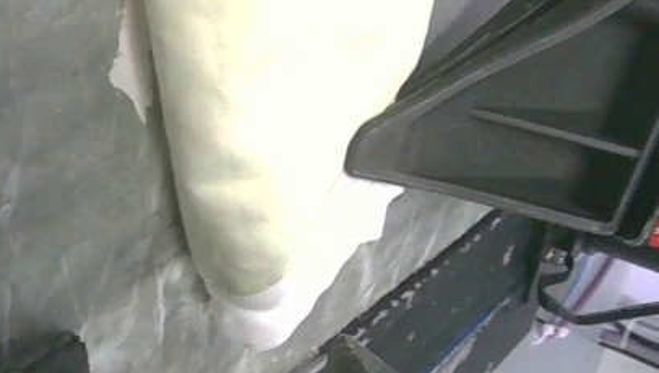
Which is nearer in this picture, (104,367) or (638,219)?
(104,367)

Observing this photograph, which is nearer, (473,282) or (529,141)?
(529,141)

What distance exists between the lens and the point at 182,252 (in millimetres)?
164

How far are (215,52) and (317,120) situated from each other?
0.038 m

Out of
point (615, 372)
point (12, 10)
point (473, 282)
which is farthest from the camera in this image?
point (615, 372)

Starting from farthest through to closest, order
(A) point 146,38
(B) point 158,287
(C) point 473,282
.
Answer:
1. (C) point 473,282
2. (B) point 158,287
3. (A) point 146,38

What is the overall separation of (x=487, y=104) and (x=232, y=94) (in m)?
0.091

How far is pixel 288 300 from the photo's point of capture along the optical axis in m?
0.175

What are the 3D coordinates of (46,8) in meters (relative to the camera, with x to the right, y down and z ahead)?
(-0.048, -0.030, 0.116)

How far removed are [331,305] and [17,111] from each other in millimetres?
144

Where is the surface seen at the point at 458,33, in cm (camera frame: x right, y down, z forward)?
(4.2, -5.1, 25.0)

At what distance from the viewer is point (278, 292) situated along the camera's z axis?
0.170m

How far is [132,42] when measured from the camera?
5.26 inches

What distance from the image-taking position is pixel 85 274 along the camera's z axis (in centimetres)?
14.0

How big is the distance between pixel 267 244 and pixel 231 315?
1.17 inches

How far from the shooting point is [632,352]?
76.7cm

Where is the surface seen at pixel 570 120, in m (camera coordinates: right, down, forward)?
(0.067, -0.018, 0.214)

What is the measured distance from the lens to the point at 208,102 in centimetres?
13.6

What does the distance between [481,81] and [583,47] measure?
30mm

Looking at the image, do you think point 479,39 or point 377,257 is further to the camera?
point 377,257

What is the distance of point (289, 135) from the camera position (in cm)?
15.2

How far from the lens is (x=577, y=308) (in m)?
0.481

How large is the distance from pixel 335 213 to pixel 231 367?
0.182 ft
